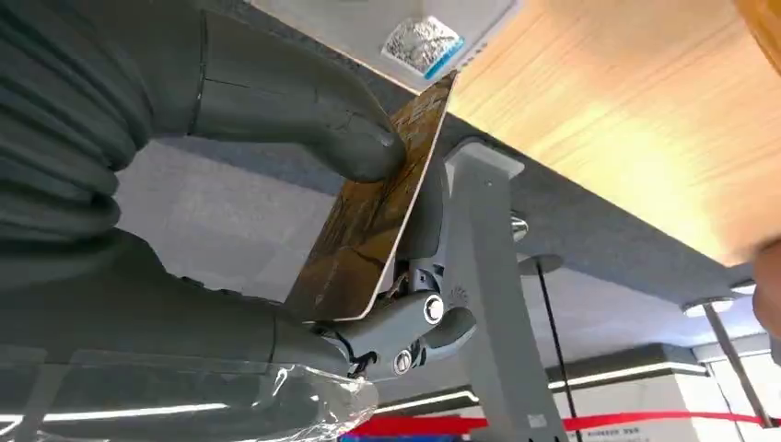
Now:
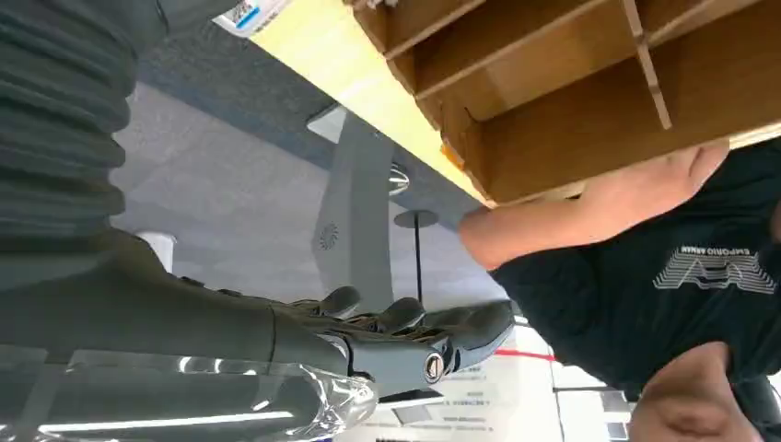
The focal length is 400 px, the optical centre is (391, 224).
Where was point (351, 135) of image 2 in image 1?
[463, 188]
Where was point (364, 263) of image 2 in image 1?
[503, 327]
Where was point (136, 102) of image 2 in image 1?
[259, 192]
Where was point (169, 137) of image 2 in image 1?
[288, 218]
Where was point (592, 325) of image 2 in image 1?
out of view
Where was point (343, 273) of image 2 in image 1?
[482, 341]
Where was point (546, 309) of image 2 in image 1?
out of view
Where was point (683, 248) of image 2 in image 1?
out of view
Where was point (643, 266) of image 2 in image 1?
out of view
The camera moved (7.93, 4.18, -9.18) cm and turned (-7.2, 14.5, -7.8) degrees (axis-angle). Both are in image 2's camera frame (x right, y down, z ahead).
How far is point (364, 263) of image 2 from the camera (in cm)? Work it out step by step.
Same point in image 1: (503, 327)
Lens distortion: small
Without the rotation = (503, 327) rotated by (7.2, -14.5, 7.8) degrees = (387, 279)
Shift in x = 387 - 364 = 23 px
Pixels from centre = 387 - 391 = -4 px
Depth = (focal length * move right - pixels from centre * move ahead) / shift = (400 * 7.93 - (-4) * (-9.18)) / 23 = (3172 - 36.72) / 23 = 3135.28 / 23 = 136.3 cm
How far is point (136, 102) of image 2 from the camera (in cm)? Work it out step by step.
Same point in image 1: (259, 192)
Lens distortion: small
Without the rotation = (259, 192) rotated by (7.2, -14.5, 7.8) degrees = (140, 105)
Shift in x = 140 - 136 = 4 px, too small to triangulate
Estimated depth ≈ 148.9 cm
